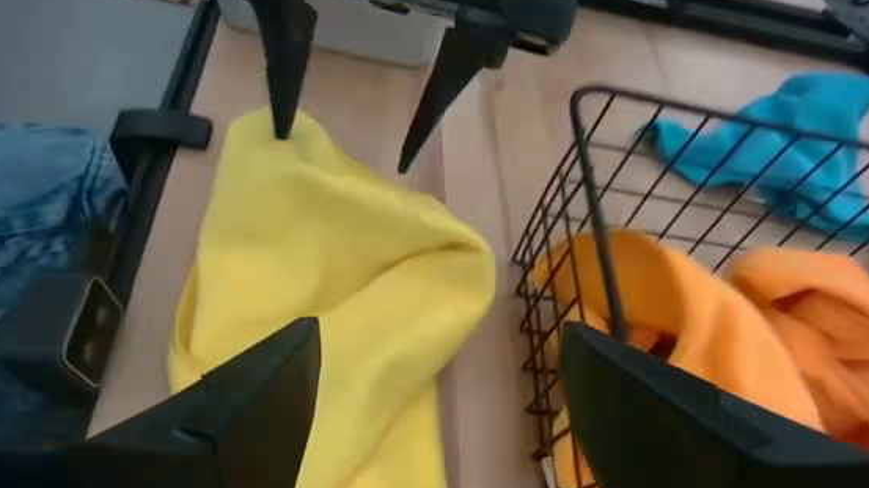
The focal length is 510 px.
If the camera swivels sideways, in which direction, right or left, does the towel at 828,309 get centred before it is lost?
=> right
Would a person facing the camera need to reach to their right to get the towel at 828,309?
=> no
